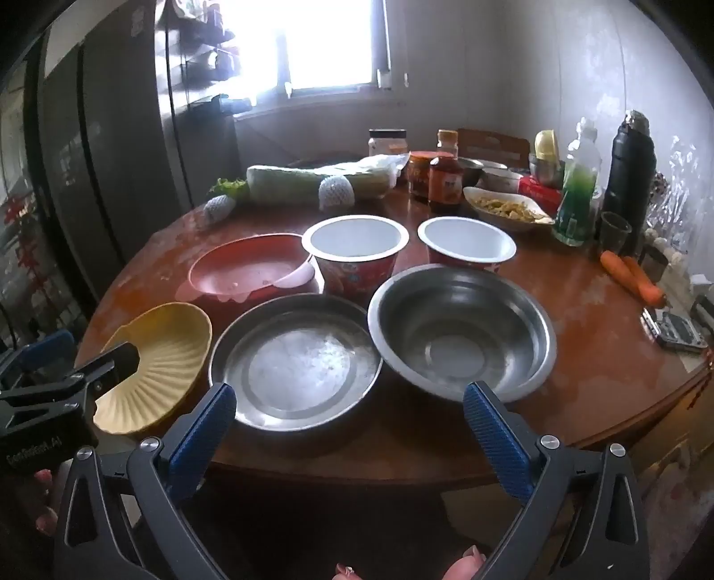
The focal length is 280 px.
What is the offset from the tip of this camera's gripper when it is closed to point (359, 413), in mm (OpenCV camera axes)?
(4, 39, 55)

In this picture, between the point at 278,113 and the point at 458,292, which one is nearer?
the point at 458,292

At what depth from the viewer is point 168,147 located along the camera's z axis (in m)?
0.70

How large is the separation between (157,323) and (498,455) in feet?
1.01

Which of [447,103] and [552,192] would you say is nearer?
[552,192]

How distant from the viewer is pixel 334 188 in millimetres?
424

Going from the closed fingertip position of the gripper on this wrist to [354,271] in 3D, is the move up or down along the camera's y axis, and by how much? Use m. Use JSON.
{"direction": "up", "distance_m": 0.068}

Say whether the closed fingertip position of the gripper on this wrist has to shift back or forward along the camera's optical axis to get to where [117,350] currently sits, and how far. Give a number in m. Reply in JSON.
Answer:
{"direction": "back", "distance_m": 0.023}

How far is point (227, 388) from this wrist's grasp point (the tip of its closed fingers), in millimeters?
59

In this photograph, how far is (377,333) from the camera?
0.18 metres

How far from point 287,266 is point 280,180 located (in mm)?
239

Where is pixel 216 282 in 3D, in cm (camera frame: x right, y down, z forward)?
(-16.7, -2.8, 30.9)

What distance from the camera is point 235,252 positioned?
0.35 m

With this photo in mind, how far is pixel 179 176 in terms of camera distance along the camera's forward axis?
79.9cm

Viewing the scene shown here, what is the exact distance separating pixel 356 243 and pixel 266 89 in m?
1.41

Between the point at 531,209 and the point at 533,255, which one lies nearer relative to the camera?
the point at 533,255

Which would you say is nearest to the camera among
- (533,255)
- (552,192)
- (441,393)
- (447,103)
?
(441,393)

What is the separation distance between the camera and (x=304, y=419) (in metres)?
0.18

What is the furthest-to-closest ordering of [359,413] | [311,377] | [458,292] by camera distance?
[458,292] > [311,377] > [359,413]

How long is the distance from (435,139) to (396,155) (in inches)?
41.61

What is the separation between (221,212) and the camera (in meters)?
0.48

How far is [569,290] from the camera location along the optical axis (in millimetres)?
276

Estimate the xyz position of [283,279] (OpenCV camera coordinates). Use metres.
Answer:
(-0.067, -0.026, 0.264)

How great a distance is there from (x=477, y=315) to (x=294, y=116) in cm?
145.0

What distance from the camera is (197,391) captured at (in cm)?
19.8

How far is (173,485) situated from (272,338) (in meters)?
0.19

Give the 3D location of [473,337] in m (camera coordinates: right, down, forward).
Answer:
(0.108, 0.029, 0.228)
